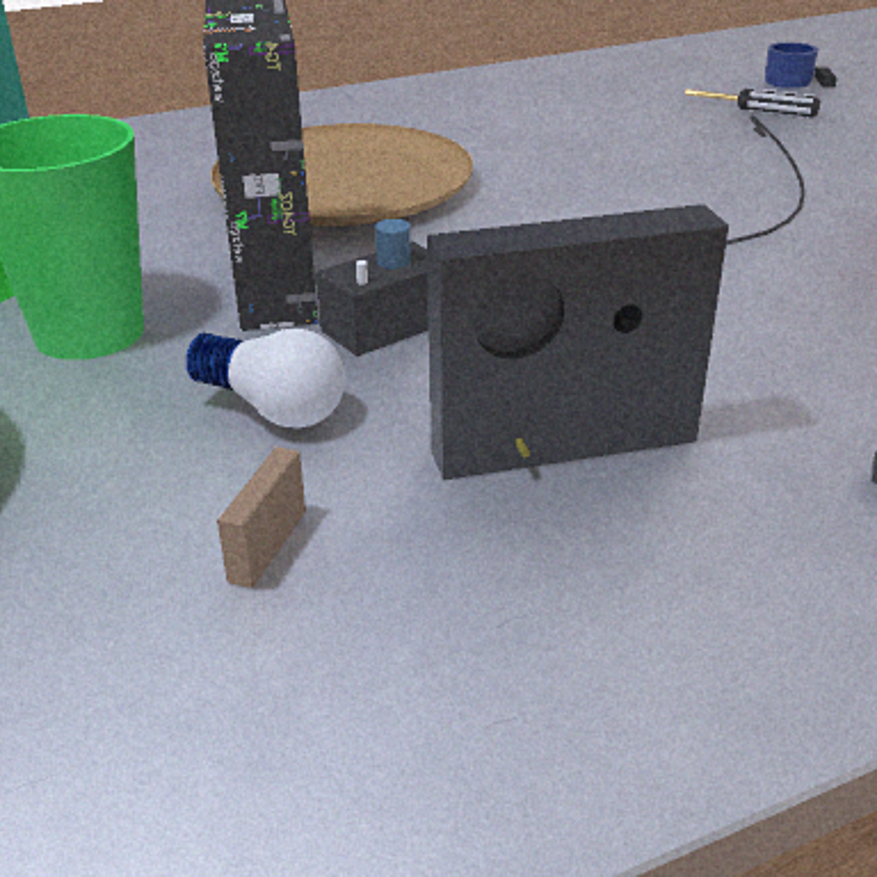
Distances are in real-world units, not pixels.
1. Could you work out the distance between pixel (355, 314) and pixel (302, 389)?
3.4in
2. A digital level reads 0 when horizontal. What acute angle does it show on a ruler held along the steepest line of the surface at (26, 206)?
83°
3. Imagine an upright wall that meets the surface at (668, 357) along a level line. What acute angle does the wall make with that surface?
0°
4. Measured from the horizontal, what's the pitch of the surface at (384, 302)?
90°
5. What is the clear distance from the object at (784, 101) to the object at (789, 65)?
2.7in
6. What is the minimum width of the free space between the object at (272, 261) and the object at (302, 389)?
2.3in
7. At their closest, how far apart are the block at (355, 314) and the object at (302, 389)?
1.7in
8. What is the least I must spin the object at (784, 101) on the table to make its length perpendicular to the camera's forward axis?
26°
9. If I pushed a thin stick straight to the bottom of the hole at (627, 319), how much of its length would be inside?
0.5in
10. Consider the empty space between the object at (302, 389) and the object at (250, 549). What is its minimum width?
1.9in
